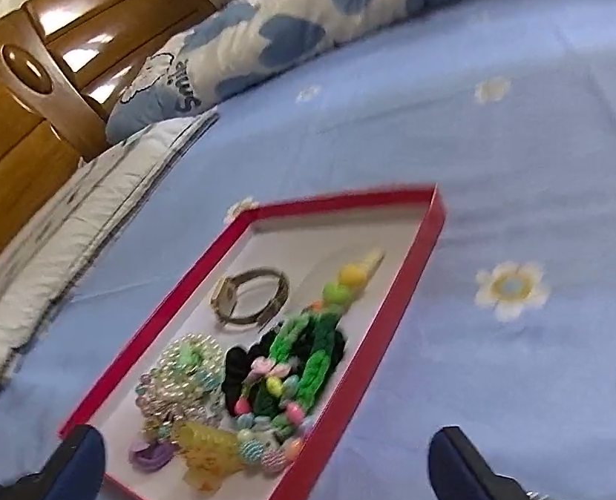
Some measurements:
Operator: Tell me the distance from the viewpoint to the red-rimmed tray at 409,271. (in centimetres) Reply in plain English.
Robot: The distance from the camera to the red-rimmed tray at 409,271 is 30 cm.
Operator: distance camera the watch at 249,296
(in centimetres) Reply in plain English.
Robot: The distance from the camera to the watch at 249,296 is 39 cm.
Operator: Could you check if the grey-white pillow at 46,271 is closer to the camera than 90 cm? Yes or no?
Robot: Yes
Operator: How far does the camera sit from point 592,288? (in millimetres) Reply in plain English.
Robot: Point 592,288 has a depth from the camera of 233 mm.
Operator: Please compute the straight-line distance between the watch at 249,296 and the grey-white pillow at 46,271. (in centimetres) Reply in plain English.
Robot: The straight-line distance between the watch at 249,296 and the grey-white pillow at 46,271 is 41 cm.
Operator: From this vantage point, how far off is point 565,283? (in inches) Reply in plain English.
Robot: Measured from the camera, point 565,283 is 10 in away.
